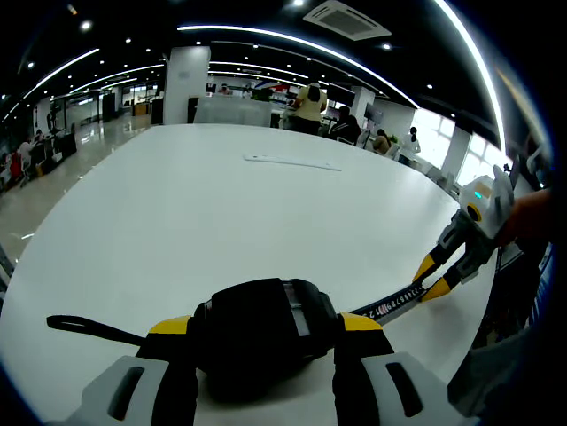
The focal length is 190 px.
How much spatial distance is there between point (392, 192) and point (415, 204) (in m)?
0.085

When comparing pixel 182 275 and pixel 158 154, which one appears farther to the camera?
pixel 158 154

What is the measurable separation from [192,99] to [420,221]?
5310mm

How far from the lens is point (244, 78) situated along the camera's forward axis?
16.904 feet

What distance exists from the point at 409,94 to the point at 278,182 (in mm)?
6769

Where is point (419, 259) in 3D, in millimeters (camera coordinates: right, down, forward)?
(249, 62, 248)

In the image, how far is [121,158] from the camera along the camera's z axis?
36.5 cm

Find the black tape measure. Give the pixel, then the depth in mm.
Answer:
[256, 342], 71 mm

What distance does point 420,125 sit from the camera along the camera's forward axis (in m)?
4.136

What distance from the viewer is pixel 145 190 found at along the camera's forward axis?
0.269 metres

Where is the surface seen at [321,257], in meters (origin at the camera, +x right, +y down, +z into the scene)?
(0.057, 0.041, 0.222)

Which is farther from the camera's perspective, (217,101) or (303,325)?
(217,101)

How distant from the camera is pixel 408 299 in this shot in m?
0.177

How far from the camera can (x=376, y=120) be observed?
4927mm

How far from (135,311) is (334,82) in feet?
24.974

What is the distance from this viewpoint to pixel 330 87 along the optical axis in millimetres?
5144

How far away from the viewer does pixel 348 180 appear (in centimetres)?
44.9

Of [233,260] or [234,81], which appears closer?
[233,260]
